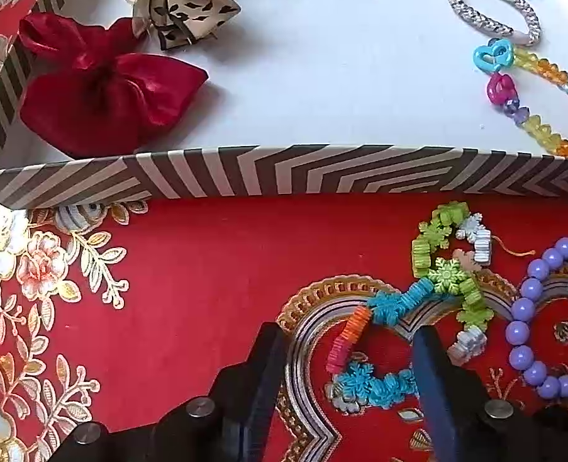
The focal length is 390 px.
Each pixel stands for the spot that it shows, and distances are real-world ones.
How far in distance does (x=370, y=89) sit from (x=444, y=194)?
2.20 inches

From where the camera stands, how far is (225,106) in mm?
156

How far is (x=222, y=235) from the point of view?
14.2cm

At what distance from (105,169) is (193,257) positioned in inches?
1.81

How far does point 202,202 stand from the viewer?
146mm

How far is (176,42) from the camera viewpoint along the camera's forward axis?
0.161 m

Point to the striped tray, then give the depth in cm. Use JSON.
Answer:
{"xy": [351, 84], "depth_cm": 15.8}

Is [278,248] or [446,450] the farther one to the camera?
[278,248]

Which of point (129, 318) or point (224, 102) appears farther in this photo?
point (224, 102)

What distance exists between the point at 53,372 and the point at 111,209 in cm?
7.0

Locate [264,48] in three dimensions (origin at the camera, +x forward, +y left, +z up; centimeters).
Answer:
(16.7, 1.1, 8.4)

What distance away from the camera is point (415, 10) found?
17.5cm

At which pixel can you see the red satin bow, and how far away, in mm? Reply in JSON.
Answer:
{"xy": [102, 94], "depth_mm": 136}

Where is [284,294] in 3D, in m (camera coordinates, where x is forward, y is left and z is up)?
(0.134, 0.000, -0.022)

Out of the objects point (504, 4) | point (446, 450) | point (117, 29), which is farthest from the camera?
point (504, 4)

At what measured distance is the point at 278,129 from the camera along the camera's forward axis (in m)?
0.152

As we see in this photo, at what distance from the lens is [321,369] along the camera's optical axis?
12.6 centimetres

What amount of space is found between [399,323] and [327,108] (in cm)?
9.0

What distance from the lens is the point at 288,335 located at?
130mm
